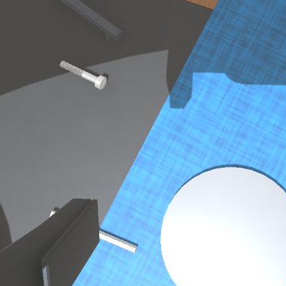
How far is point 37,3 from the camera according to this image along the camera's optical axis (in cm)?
28.0

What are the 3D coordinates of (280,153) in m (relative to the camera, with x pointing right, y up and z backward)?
(0.096, -0.007, -0.228)

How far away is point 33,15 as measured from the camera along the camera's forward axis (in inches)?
11.02

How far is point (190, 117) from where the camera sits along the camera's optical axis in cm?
24.5

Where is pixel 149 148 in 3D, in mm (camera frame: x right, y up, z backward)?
(6, -4, -250)

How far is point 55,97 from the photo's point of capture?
27.1 cm

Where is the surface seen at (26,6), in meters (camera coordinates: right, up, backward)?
(-0.088, 0.105, -0.282)

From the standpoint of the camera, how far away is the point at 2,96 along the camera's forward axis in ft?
0.920

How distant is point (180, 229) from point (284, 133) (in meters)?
0.098

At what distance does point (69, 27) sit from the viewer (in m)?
0.273

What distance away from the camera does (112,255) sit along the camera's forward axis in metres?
0.251

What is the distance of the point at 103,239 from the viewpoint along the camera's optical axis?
253 mm

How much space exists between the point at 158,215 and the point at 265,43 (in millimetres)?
144

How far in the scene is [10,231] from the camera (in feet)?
0.887
